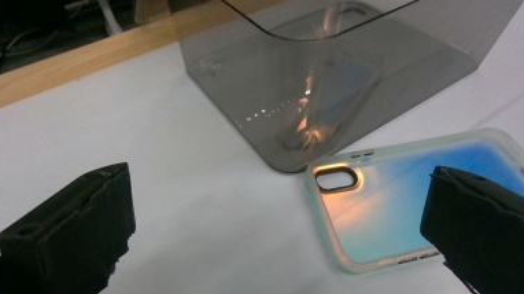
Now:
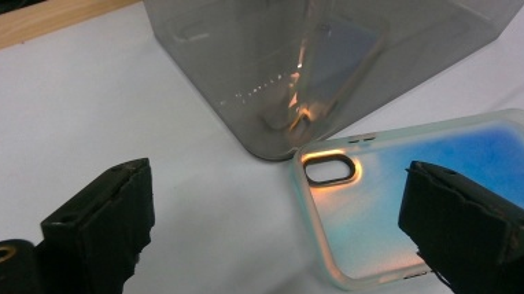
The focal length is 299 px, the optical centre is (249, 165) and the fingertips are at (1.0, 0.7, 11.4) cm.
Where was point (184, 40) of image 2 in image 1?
[212, 74]
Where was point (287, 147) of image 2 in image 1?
[301, 162]
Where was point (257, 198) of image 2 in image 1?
[277, 203]
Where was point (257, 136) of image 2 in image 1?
[276, 153]
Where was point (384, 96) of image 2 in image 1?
[380, 119]
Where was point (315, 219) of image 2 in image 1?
[326, 219]
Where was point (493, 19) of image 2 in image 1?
[472, 53]
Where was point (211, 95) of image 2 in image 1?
[236, 120]
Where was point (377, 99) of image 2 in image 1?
[374, 121]
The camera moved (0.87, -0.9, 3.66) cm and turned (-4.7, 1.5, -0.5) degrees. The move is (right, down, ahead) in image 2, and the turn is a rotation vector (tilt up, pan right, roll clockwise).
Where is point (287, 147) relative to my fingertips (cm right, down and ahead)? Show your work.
Match in image 1: (301, 162)
Lens distortion: small
With the camera's turn undone = (301, 162) rotated by (4.7, -1.5, 0.5) degrees = (293, 138)
Disparity in y = 138 − 147 = -9 px, too small to triangulate
Depth ≈ 16.4 cm
Right of the camera = (x − centre x) × depth / focal length = (287 − 249) × 16.4 / 299 = 2.1 cm
Down from the camera = (y − centre y) × depth / focal length = (147 − 165) × 16.4 / 299 = -1.0 cm
From the fingertips = (right, down, depth) − fingertips = (2.1, -1.0, 16.4) − (1.0, 0.7, 11.4) = (1.1, -1.7, 5.0) cm
Between the fingers? no
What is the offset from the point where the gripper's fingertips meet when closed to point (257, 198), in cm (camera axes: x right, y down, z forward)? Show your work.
Match in image 1: (277, 203)
Lens distortion: small
With the camera's turn undone = (277, 203) rotated by (4.7, -1.5, 0.5) degrees = (269, 178)
Disparity in y = 178 − 198 = -20 px
Pixels from centre = 178 − 165 = 13 px
Depth = (focal length × move down − pixels from centre × move ahead) / disparity = (299 × (-0.9) − 13 × 3.66) / (-20) = (-269.1 − 47.58) / (-20) = -316.68 / (-20) = 15.8 cm
Right of the camera = (x − centre x) × depth / focal length = (257 − 249) × 15.8 / 299 = 0.4 cm
Down from the camera = (y − centre y) × depth / focal length = (198 − 165) × 15.8 / 299 = 1.7 cm
From the fingertips = (right, down, depth) − fingertips = (0.4, 1.7, 15.8) − (1.0, 0.7, 11.4) = (-0.6, 1.0, 4.4) cm
Between the fingers? no
